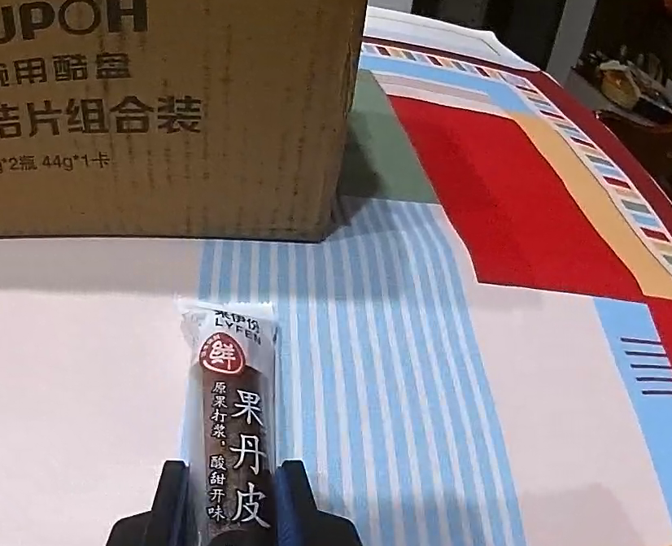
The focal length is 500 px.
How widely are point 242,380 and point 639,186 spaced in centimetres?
33.6

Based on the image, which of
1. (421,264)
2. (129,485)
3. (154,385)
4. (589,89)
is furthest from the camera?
(589,89)

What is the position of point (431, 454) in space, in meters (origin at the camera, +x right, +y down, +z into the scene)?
(0.029, 0.052, 0.139)

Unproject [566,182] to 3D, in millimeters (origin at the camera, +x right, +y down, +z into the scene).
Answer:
(148, -60, 292)

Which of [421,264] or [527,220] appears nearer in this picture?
[421,264]

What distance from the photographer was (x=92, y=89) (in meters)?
0.13

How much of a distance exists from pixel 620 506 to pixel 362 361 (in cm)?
10.4

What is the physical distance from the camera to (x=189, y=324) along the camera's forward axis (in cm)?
14.1

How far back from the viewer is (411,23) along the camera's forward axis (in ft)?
1.78

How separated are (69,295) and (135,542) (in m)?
0.11

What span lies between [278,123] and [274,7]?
0.04 metres

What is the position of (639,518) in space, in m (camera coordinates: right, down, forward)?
(0.109, 0.076, 0.134)

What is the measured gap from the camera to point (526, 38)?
2.62 m

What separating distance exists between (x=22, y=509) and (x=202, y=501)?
52 millimetres

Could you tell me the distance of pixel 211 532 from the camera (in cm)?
9.6

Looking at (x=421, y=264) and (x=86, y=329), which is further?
(x=421, y=264)

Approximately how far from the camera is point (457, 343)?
173mm

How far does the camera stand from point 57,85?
0.426 ft

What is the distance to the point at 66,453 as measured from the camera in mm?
115

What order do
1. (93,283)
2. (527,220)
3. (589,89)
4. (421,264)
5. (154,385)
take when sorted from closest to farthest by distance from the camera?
(154,385), (93,283), (421,264), (527,220), (589,89)

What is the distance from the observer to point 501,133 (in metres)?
0.32

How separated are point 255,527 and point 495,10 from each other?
139.98 inches
